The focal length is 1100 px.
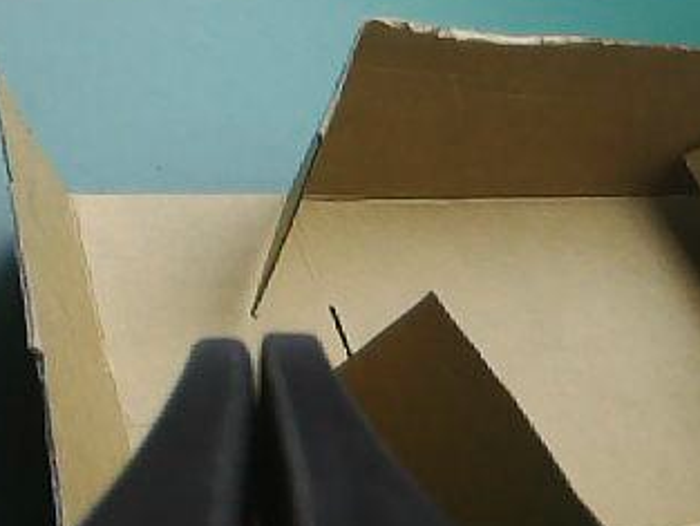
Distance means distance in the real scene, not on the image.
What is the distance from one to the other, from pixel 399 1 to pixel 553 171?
165 mm

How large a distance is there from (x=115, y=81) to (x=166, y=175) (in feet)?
0.198

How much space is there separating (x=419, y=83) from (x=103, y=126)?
14.9 centimetres

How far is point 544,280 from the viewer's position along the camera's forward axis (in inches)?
22.14

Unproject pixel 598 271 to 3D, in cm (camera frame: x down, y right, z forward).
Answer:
(0.3, 12.5, 58.4)

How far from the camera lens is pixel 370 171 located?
51.4 cm

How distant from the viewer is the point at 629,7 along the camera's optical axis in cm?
78.4

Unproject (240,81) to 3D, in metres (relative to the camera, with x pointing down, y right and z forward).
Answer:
(-0.093, -0.056, 0.562)

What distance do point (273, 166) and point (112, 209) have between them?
0.303ft

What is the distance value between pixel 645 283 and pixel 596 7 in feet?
0.829

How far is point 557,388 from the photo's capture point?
0.525 metres

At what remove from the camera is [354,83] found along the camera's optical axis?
1.468 ft

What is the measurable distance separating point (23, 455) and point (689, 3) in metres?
0.624

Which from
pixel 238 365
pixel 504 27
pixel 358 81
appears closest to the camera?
pixel 238 365

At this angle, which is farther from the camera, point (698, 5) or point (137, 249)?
point (698, 5)

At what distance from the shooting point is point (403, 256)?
1.729 ft

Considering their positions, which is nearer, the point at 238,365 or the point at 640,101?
the point at 238,365

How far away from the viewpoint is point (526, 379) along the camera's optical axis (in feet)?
1.698

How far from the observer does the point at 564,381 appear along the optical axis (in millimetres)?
530

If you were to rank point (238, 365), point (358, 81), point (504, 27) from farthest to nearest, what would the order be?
point (504, 27), point (358, 81), point (238, 365)

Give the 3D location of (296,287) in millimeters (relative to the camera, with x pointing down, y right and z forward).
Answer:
(11, -24, 487)

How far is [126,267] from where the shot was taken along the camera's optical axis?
0.459 meters
